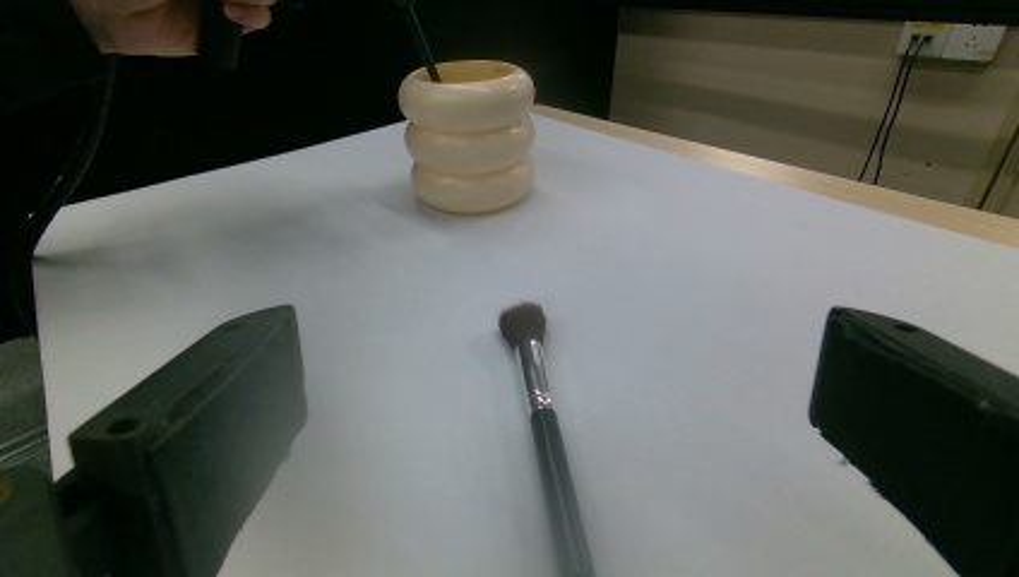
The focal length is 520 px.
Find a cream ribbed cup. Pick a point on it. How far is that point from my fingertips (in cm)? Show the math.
Where the fingertips would meet: pixel (550, 318), depth ≈ 11.2 cm
Cream ribbed cup: pixel (469, 138), depth ≈ 37.3 cm
Forward = object depth - fingertip depth = 37.3 - 11.2 = 26.1 cm
Right of the fingertips ≈ -3.7 cm
Down from the fingertips ≈ -11.3 cm
Total distance = sqrt(forward^2 + right^2 + down^2) = sqrt(26.1^2 + (-3.7)^2 + (-11.3)^2) = 28.7 cm
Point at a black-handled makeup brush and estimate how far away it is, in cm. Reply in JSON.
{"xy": [522, 318], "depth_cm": 27.3}
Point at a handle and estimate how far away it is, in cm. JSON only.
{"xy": [222, 30], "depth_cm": 33.5}
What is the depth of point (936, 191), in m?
1.225
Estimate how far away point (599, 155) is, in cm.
50.7
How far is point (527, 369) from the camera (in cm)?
24.9
